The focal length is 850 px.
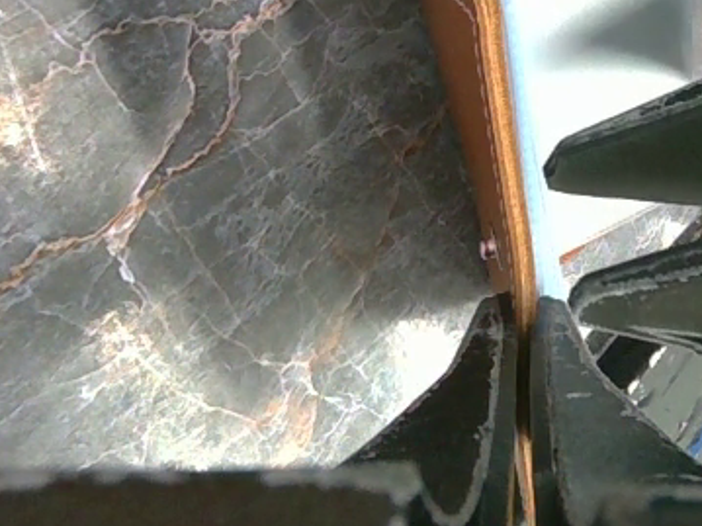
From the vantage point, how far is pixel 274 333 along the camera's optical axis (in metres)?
0.18

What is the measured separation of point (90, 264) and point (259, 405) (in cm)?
4.7

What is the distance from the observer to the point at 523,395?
0.11m

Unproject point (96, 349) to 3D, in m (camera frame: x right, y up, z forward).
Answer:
(-0.041, -0.014, 0.156)

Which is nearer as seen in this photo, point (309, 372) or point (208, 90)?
point (208, 90)

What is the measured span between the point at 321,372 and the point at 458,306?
0.140 ft

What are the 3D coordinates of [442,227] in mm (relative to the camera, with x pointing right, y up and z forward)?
(22, 9, 204)

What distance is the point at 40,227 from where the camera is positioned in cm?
14.5

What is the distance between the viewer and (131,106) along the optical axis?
0.490 ft

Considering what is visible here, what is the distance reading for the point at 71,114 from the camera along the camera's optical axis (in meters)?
0.14

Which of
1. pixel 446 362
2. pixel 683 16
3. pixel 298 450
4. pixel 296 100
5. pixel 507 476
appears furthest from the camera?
pixel 683 16

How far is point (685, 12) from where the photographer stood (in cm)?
24.3

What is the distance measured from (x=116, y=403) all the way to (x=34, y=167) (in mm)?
44

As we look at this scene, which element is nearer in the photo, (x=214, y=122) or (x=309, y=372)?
(x=214, y=122)

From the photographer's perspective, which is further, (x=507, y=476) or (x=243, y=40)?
(x=243, y=40)

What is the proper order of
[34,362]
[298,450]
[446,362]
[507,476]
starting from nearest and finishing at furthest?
[507,476], [34,362], [298,450], [446,362]

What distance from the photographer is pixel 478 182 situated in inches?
7.82

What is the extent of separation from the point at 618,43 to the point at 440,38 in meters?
0.07

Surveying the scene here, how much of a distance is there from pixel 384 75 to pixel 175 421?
0.263ft

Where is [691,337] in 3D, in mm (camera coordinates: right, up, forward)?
(68, -15, 163)

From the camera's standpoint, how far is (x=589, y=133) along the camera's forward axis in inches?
6.69

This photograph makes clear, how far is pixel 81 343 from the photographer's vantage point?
15.4 cm
